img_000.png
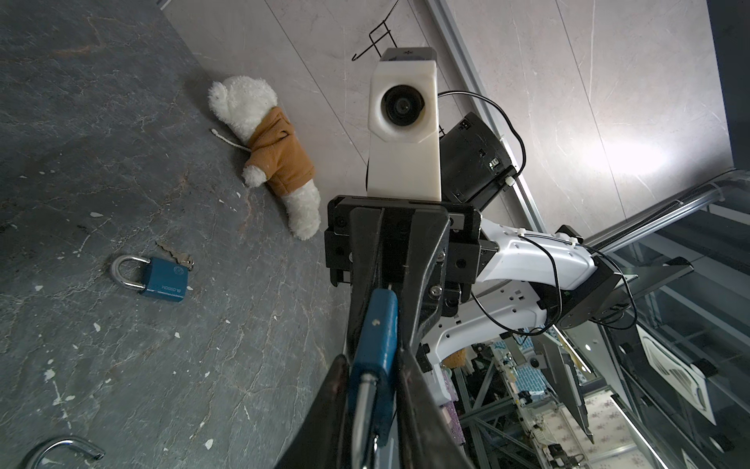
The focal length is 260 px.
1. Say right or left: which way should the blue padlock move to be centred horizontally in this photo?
Right
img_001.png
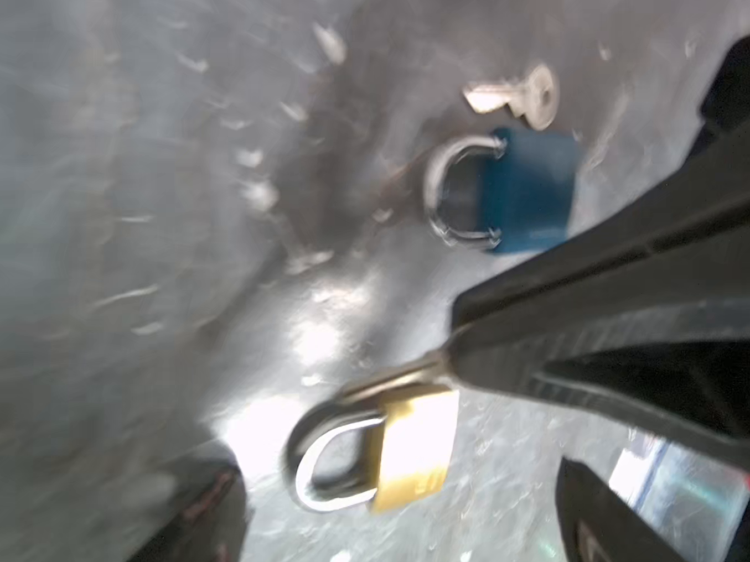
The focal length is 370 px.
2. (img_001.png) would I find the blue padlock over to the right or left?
Right
